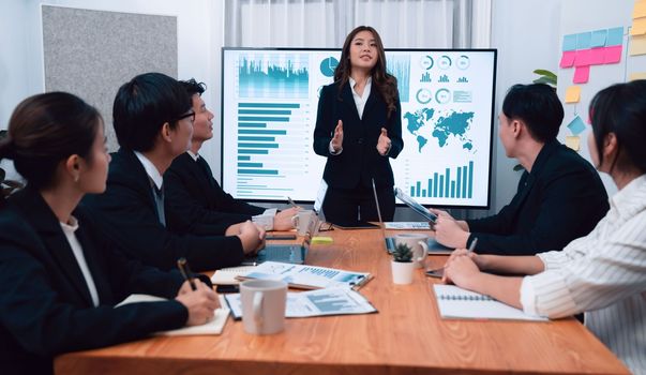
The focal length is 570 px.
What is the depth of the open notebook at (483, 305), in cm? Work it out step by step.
Edges: (439, 311), (547, 318)
Real span ≈ 23.0 cm
Apparent span = √((547 − 439)² + (318 − 311)²) = 108 px
Distance = focal length × real span / apparent span = 570 × 23.0 / 108 = 121.4 cm
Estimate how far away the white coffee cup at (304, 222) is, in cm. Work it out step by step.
Edges: (305, 210), (305, 234)
Real span ≈ 8.9 cm
Apparent span = 234 − 210 = 24 px
Distance = focal length × real span / apparent span = 570 × 8.9 / 24 = 211.4 cm
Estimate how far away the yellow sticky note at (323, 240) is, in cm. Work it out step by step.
Edges: (311, 240), (333, 240)
Real span ≈ 7.6 cm
Apparent span = 333 − 311 = 22 px
Distance = focal length × real span / apparent span = 570 × 7.6 / 22 = 196.9 cm
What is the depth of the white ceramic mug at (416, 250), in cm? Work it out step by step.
Edges: (417, 233), (417, 268)
Real span ≈ 9.5 cm
Apparent span = 268 − 233 = 35 px
Distance = focal length × real span / apparent span = 570 × 9.5 / 35 = 154.7 cm
